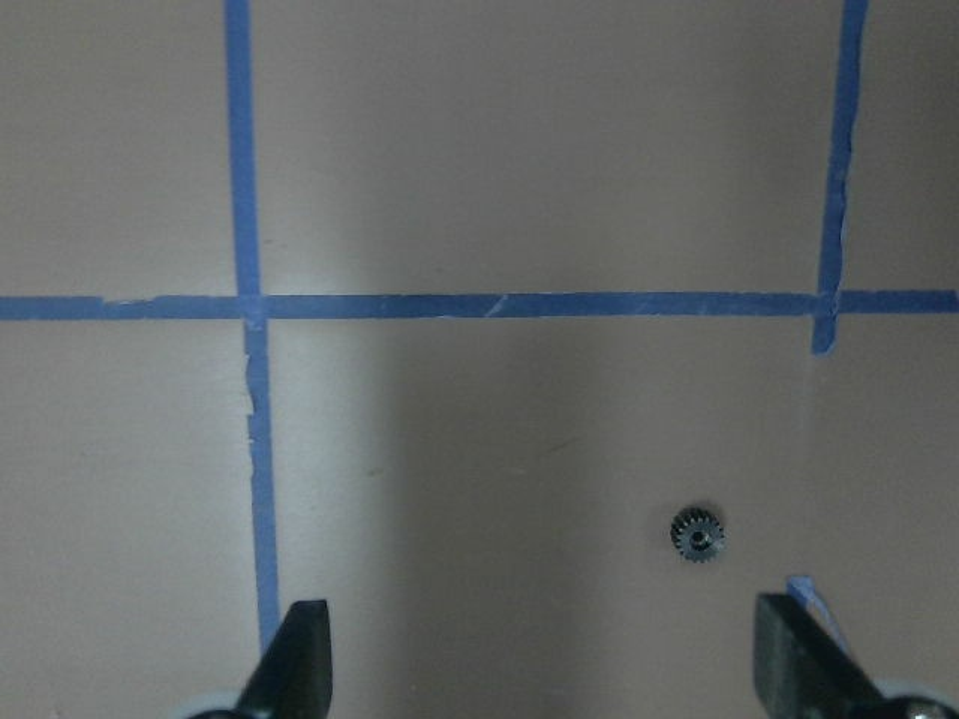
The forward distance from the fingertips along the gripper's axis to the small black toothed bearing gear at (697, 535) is 5.8 inches.
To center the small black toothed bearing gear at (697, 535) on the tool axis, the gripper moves 3.2 inches to the right and 1.4 inches down.
